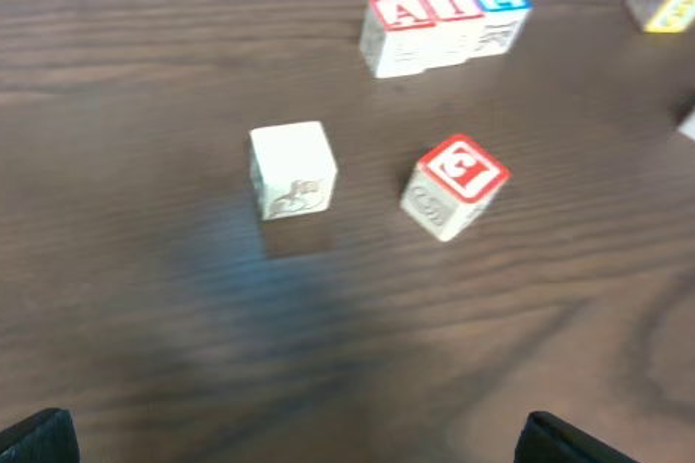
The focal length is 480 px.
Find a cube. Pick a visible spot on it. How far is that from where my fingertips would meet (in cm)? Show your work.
Where the fingertips would meet: pixel (287, 435), depth ~ 9.5 cm
Cube: pixel (294, 170), depth ~ 19.7 cm
Forward = object depth - fingertip depth = 19.7 - 9.5 = 10.2 cm
Right of the fingertips ~ 0.2 cm
Down from the fingertips ~ -7.3 cm
Distance = sqrt(forward**2 + right**2 + down**2) = sqrt(10.2**2 + 0.2**2 + (-7.3)**2) = 12.5 cm
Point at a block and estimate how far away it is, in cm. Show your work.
Pixel: (458, 179)
Edges: (419, 223), (483, 150)
Size in pixels = sqrt((483 - 419)**2 + (223 - 150)**2) = 97 px
Real size ~ 4.2 cm
Distance from the camera = focal length * real size / size in pixels = 480 * 4.2 / 97 = 20.8 cm
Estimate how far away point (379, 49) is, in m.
0.259
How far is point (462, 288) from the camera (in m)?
0.212
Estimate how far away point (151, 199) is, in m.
0.220
